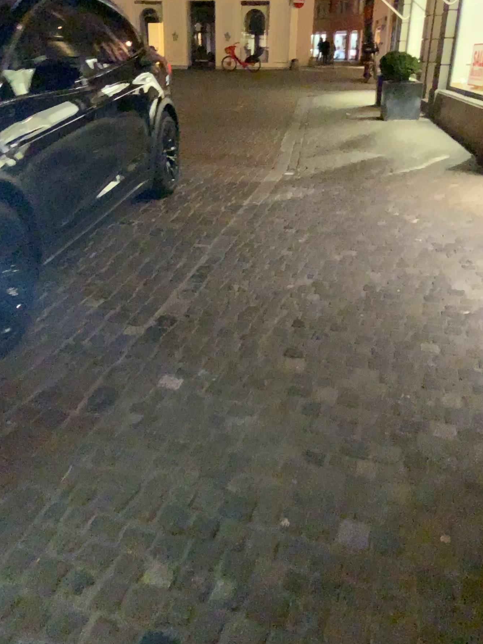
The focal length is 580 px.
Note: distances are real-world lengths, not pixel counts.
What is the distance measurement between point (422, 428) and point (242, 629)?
1088 millimetres

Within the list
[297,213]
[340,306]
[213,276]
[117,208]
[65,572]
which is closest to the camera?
[65,572]

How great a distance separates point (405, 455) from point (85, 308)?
1.83 m

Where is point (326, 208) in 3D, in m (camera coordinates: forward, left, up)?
(4.99, -0.74, 0.99)

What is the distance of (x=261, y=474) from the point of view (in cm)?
197

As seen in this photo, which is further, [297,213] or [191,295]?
[297,213]

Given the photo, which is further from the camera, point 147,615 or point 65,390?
point 65,390

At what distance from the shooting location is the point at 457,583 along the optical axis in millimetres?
1577

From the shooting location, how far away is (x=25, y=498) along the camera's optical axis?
1.84m

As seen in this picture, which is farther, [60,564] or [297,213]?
[297,213]

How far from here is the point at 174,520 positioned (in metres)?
1.77

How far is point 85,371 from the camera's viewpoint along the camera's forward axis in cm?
254

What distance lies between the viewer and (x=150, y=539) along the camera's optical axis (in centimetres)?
171

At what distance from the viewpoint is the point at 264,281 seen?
351 cm

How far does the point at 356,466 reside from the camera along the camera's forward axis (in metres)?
2.01

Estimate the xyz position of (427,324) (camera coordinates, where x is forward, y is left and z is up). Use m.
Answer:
(3.01, -0.97, -0.02)

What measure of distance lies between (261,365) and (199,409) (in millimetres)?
432

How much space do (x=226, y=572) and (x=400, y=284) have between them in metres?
2.34

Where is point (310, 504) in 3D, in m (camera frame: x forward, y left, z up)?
(1.84, -0.22, -0.58)

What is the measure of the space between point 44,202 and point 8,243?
1.54 ft

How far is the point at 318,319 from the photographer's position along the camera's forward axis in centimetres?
306

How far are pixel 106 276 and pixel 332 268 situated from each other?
143 centimetres

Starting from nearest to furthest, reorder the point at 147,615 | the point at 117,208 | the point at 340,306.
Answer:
the point at 147,615
the point at 340,306
the point at 117,208
